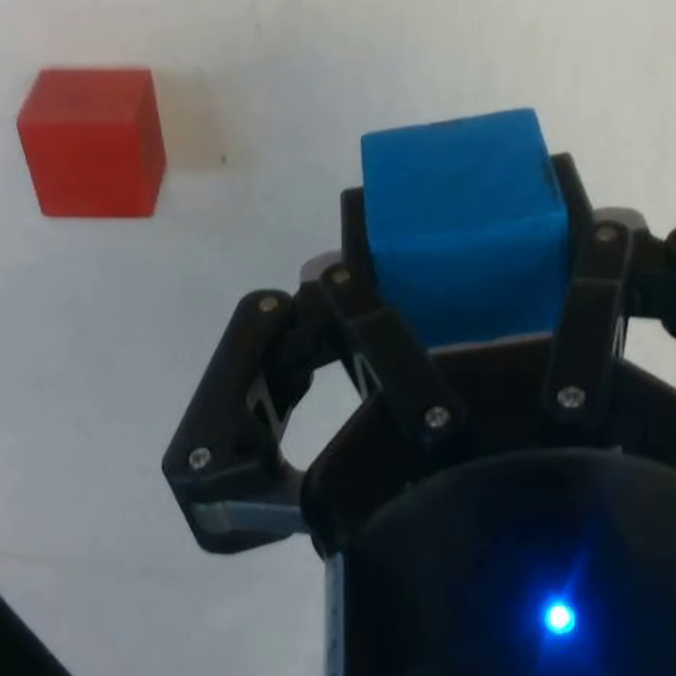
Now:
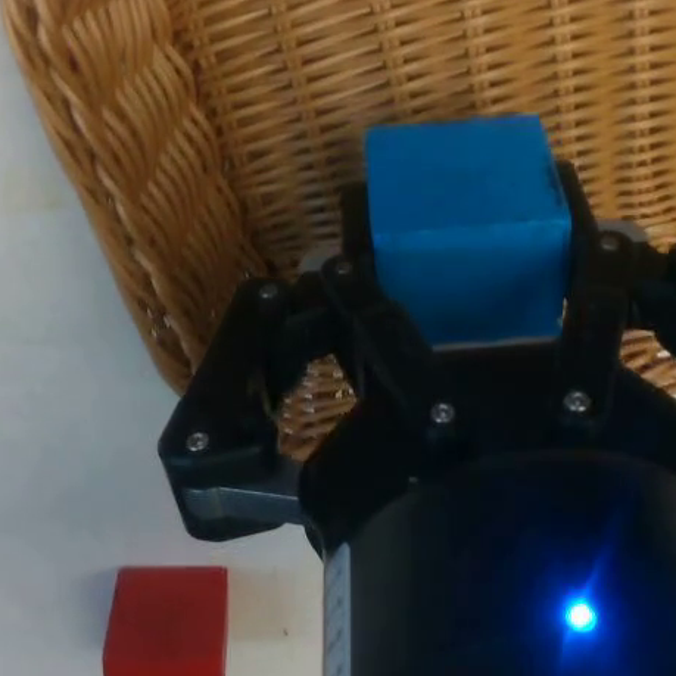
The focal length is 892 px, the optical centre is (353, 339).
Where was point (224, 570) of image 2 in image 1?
[150, 73]
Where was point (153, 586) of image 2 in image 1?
[76, 80]
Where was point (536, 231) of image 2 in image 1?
moved
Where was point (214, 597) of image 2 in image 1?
[136, 88]
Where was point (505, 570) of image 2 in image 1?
on the gripper
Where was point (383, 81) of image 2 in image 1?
out of view
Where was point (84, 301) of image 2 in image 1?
out of view
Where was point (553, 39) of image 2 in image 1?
out of view
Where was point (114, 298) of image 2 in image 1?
out of view
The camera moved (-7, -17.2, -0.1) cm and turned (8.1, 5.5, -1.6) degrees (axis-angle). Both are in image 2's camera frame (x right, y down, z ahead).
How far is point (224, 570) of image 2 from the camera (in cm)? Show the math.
Same point in image 1: (150, 73)
Lens distortion: small
Corrected for the turn = (150, 73) rotated by (-8.1, -5.5, 1.6) degrees = (71, 194)
Parallax in y = 194 - 570 = -376 px
Pixels from centre = 194 - 339 = -145 px
Depth = (focal length * move down - pixels from centre * move ahead) / parallax = (892 * (-17.2) - (-145) * (-0.1)) / (-376) = (-15342.4 - 14.5) / (-376) = -15356.9 / (-376) = 40.8 cm
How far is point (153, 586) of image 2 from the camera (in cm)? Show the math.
Same point in image 1: (76, 80)
Lens distortion: small
Corrected for the turn = (76, 80) rotated by (-8.1, -5.5, 1.6) degrees = (-5, 197)
Parallax in y = 197 - 586 = -389 px
Pixels from centre = 197 - 339 = -142 px
Depth = (focal length * move down - pixels from centre * move ahead) / parallax = (892 * (-17.2) - (-142) * (-0.1)) / (-389) = (-15342.4 - 14.2) / (-389) = -15356.6 / (-389) = 39.5 cm
